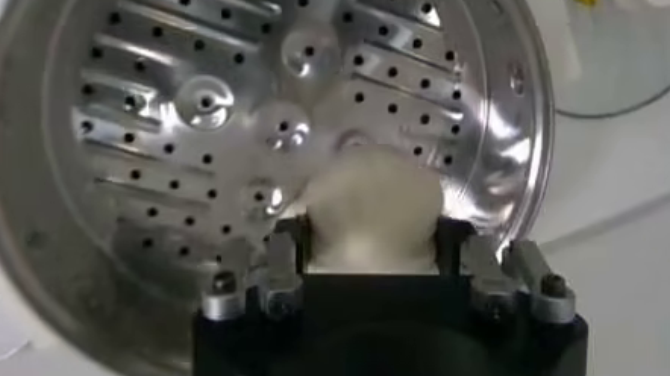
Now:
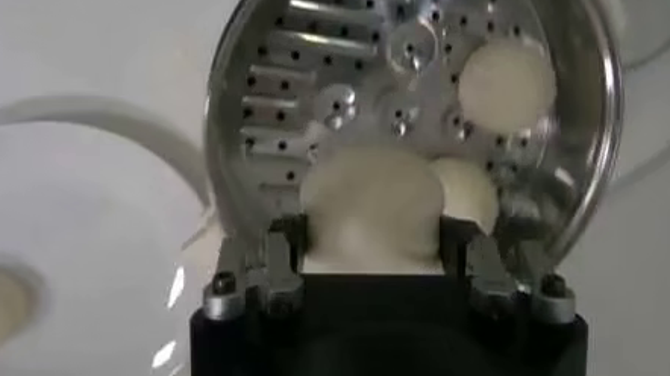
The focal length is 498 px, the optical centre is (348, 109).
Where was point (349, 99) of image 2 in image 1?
[222, 97]
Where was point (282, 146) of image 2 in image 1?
[129, 138]
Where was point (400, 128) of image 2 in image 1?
[283, 144]
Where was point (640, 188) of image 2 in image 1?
[583, 249]
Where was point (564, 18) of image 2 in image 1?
[503, 55]
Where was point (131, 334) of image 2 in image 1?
out of view
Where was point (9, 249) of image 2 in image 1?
out of view
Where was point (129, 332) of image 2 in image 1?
out of view
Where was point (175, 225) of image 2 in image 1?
hidden
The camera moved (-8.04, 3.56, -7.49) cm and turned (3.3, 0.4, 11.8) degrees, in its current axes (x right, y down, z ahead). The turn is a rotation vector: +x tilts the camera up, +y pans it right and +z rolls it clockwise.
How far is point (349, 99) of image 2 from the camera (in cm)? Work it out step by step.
Match in image 1: (222, 97)
Lens distortion: small
Corrected for the turn = (222, 97) rotated by (-3.3, -0.4, -11.8) degrees = (221, 152)
Disparity in x = 221 − 349 = -128 px
Pixels from centre = 221 − 348 = -127 px
Depth = (focal length × move right − pixels from centre × move ahead) ÷ disparity = (498 × (-8.04) − (-127) × (-7.49)) ÷ (-128) = (-4003.92 − 951.23) ÷ (-128) = -4955.15 ÷ (-128) = 38.7 cm
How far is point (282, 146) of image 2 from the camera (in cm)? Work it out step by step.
Match in image 1: (129, 138)
Lens distortion: small
Corrected for the turn = (129, 138) rotated by (-3.3, -0.4, -11.8) degrees = (137, 212)
Disparity in x = 137 − 282 = -145 px
Pixels from centre = 137 − 348 = -211 px
Depth = (focal length × move right − pixels from centre × move ahead) ÷ disparity = (498 × (-8.04) − (-211) × (-7.49)) ÷ (-145) = (-4003.92 − 1580.39) ÷ (-145) = -5584.31 ÷ (-145) = 38.5 cm
